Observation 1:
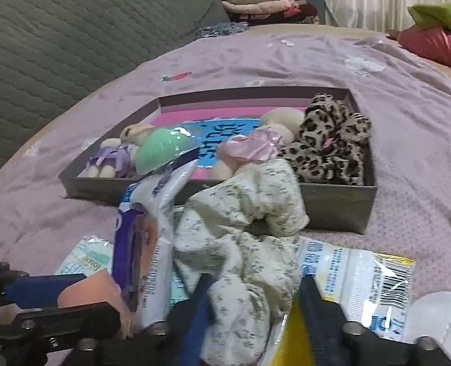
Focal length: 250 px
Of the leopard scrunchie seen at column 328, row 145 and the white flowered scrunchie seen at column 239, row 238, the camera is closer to the white flowered scrunchie.
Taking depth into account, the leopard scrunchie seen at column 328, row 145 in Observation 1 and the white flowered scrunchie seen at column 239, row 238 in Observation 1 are 3.9 inches apart.
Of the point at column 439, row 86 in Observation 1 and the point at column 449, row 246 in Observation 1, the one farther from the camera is the point at column 439, row 86 in Observation 1.
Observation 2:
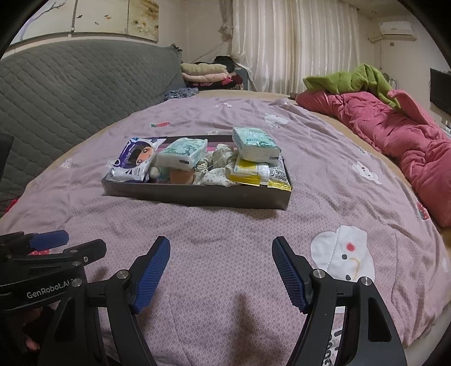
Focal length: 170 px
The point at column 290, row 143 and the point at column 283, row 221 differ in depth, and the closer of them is the point at column 283, row 221.
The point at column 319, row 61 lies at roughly 73.6 inches from the camera.
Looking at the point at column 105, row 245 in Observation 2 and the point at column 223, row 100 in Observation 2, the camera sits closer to the point at column 105, row 245 in Observation 2.
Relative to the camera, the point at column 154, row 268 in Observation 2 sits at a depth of 3.4 inches.
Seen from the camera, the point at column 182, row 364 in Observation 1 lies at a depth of 2.3 inches.
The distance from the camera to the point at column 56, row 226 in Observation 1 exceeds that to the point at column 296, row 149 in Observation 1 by 2.0 inches.
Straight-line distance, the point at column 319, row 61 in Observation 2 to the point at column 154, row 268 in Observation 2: 127.2 inches.
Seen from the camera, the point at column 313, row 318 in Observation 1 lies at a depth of 3.0 inches.
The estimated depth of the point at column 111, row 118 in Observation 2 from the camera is 28.5 inches.
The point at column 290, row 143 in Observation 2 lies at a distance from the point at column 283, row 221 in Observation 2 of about 11.1 inches.
